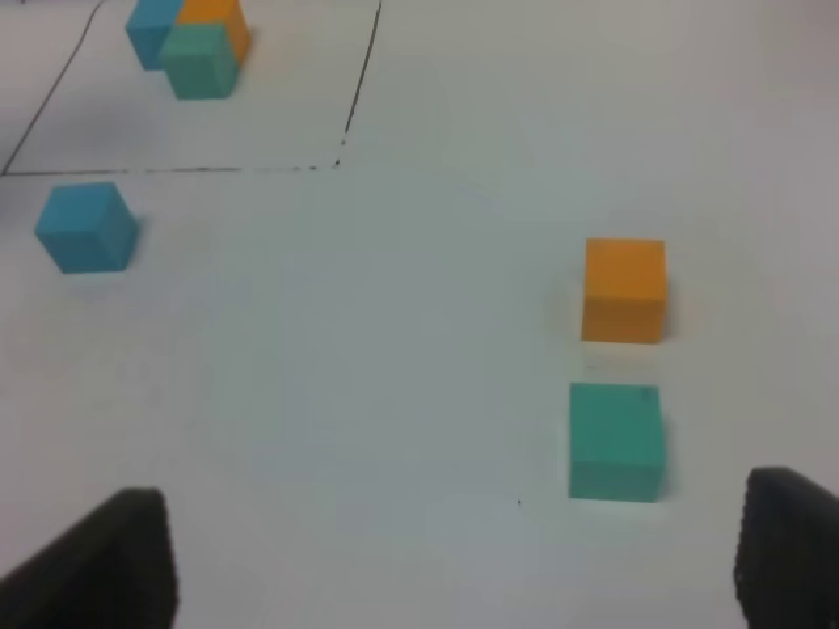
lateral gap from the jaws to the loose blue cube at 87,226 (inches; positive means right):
-7.5
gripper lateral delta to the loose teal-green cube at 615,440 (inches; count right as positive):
3.5
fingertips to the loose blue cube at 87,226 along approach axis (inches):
14.4
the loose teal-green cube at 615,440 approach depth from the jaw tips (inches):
8.1
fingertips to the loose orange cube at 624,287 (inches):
12.1
